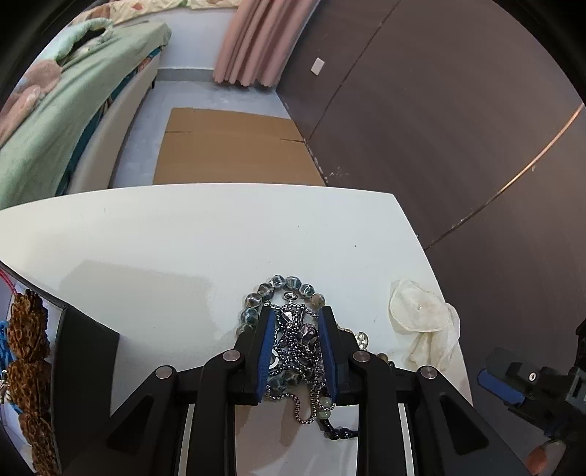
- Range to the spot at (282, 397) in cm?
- approx. 10.5 centimetres
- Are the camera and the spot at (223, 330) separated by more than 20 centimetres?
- no
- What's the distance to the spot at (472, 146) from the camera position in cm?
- approx. 36.9 centimetres
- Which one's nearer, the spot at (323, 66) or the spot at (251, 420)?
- the spot at (251, 420)
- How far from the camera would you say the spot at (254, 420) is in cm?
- approx. 9.5 centimetres
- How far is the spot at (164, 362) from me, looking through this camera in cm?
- approx. 9.2 centimetres
